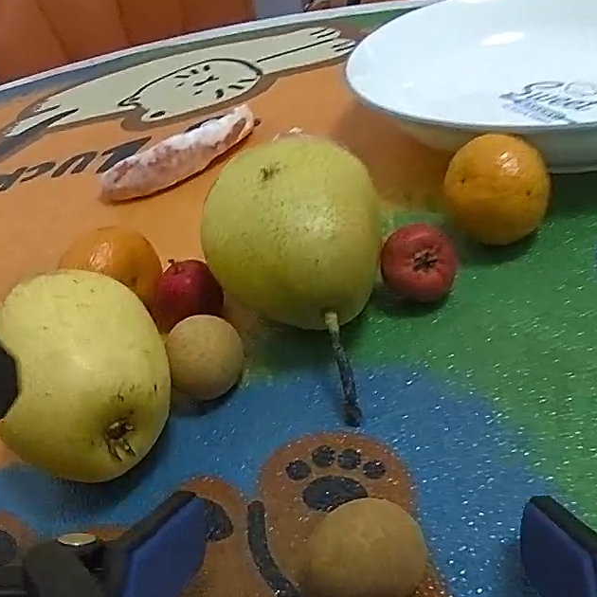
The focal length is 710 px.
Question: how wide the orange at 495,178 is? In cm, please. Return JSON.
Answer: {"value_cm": 3.7}

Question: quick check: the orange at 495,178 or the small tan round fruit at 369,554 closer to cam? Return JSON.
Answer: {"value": "small tan round fruit"}

